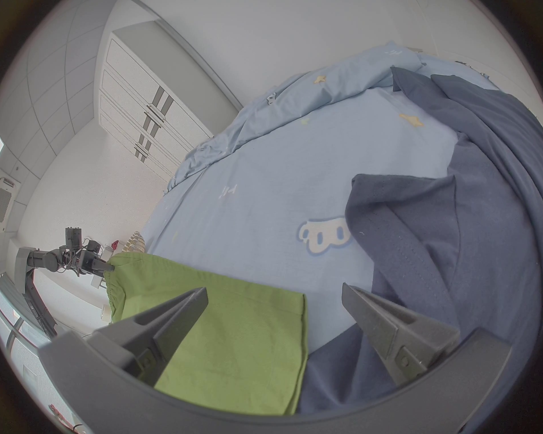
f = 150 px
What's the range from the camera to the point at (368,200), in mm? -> 94 millimetres
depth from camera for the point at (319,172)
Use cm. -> 17.0 centimetres
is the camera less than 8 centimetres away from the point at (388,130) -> Nope
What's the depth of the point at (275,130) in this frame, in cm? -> 36.4 centimetres
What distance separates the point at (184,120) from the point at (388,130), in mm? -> 1424 millimetres
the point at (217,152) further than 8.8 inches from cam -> Yep
